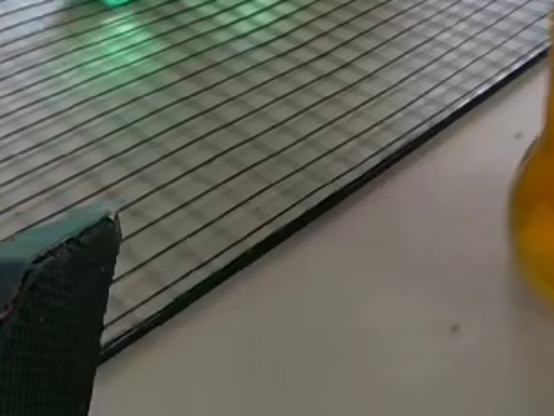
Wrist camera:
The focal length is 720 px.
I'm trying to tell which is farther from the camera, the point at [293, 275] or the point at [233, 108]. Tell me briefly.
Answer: It would be the point at [233, 108].
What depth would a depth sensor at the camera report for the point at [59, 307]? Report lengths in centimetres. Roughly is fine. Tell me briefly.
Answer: It's roughly 8 centimetres from the lens.
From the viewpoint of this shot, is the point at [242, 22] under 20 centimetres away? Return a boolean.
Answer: False
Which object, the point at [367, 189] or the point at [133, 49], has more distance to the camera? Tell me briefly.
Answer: It would be the point at [133, 49].
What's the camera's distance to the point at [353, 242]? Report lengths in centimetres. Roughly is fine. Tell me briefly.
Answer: Depth: 21 centimetres.
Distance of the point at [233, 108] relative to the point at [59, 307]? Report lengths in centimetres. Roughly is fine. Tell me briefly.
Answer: ~19 centimetres
